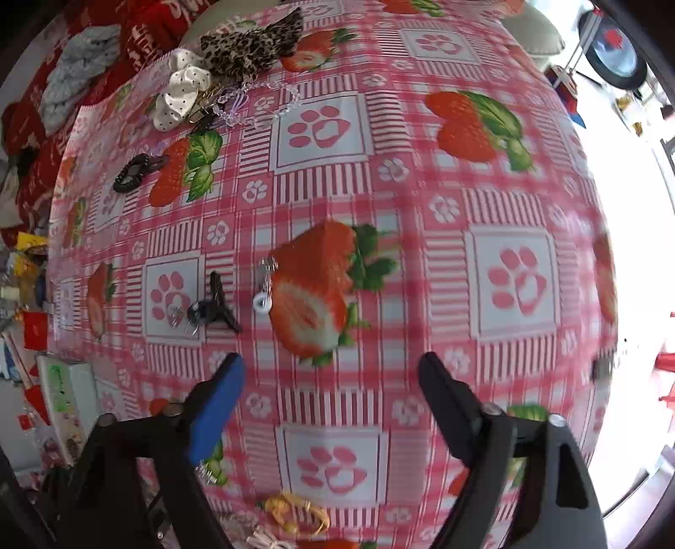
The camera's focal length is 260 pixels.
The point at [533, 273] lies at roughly 13 cm from the camera.
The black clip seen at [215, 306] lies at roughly 15 cm from the camera.
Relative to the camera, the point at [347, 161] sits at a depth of 16 cm.
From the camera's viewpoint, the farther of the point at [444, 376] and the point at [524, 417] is the point at [524, 417].
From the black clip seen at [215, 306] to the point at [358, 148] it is 14 cm.
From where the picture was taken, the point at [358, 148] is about 16 cm away.
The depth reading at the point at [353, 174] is 16 cm.
